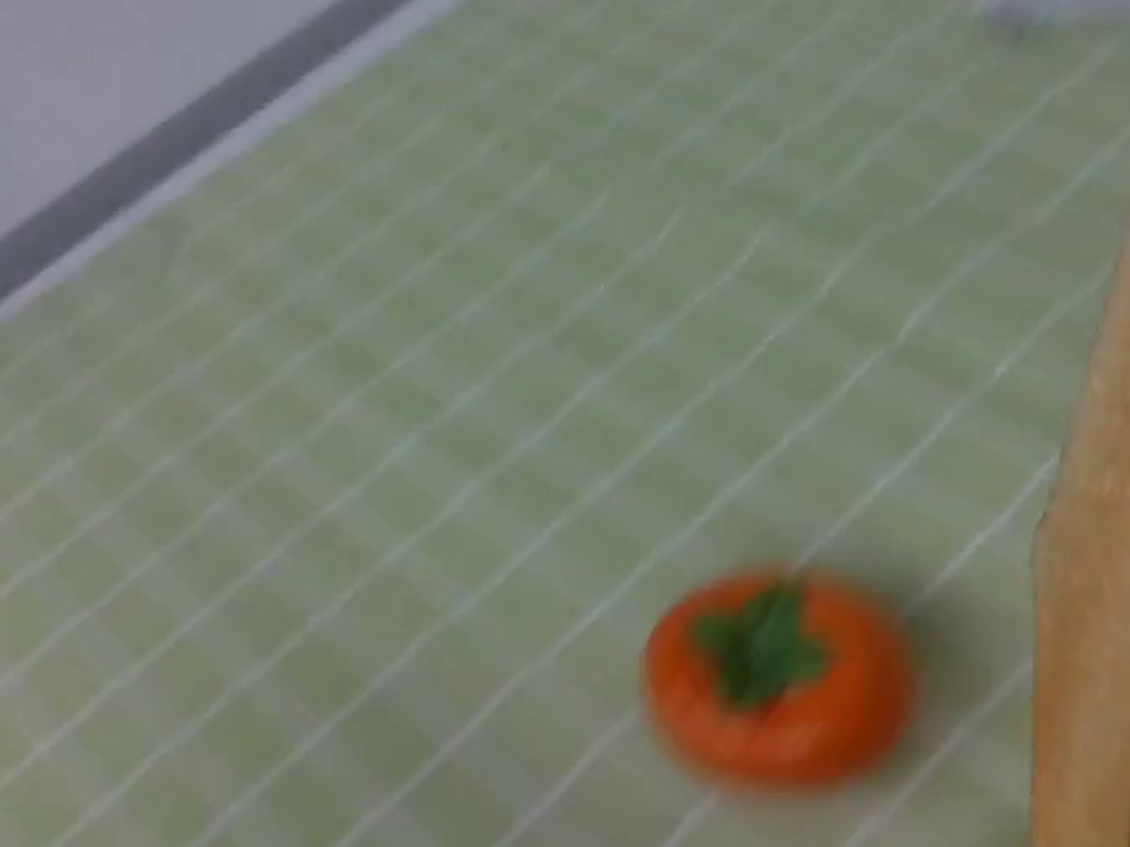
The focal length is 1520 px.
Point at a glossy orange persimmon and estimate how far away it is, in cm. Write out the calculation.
Pixel: (777, 678)
Opposite edges: (642, 676), (911, 676)
Size in pixels = 911 - 642 = 269 px
Real size ≈ 9.3 cm
Distance = focal length × real size / size in pixels = 1520 × 9.3 / 269 = 52.6 cm
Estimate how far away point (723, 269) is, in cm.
73.0
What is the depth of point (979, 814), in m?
0.505
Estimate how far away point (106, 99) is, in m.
1.016
